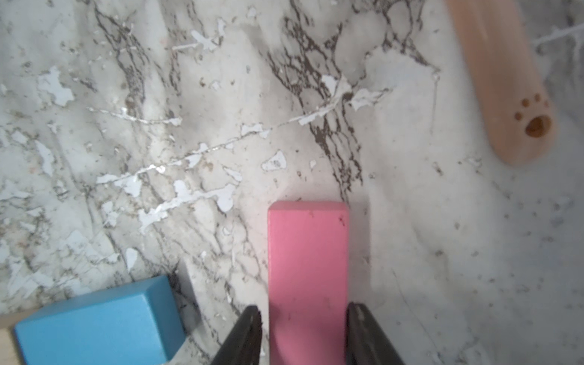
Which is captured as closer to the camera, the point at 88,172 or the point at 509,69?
the point at 509,69

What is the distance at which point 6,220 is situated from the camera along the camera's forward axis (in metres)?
0.114

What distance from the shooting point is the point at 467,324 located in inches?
4.03

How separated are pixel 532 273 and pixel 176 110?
15.5cm

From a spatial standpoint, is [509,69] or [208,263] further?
[208,263]

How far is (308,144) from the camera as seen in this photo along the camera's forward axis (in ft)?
0.328

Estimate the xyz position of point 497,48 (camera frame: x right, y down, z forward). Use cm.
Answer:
(7.0, -4.3, 8.4)

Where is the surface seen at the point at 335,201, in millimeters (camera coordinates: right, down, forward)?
(18, 7, 101)

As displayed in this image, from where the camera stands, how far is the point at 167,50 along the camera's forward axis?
0.100 m

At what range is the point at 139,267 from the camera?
0.111m

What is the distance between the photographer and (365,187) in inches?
3.93

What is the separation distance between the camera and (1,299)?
11.8 centimetres

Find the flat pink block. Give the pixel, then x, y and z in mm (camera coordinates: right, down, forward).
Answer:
(307,262), at (6, 26, 89)

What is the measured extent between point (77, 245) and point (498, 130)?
0.573 ft

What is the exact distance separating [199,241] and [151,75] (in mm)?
66

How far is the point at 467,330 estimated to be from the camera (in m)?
0.103
